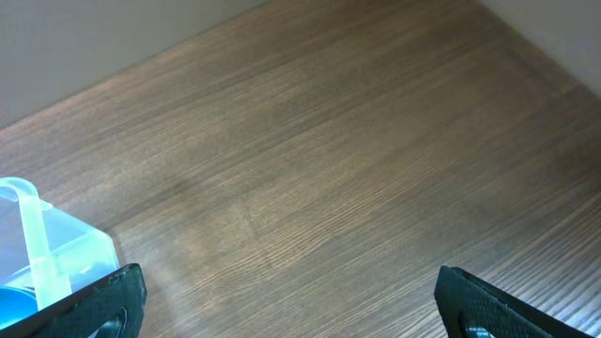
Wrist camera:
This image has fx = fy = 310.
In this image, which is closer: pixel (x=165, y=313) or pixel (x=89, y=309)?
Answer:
Pixel (x=89, y=309).
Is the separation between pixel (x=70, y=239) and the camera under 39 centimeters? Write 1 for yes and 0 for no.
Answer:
1
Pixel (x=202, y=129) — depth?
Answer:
42.2 centimeters.
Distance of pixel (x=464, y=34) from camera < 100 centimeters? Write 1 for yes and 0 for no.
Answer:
1
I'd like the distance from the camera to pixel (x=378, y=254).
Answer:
34.5 centimeters.
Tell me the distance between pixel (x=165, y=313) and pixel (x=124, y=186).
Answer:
16.9 centimeters.
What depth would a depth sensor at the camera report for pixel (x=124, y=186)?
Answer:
39.4 centimeters.
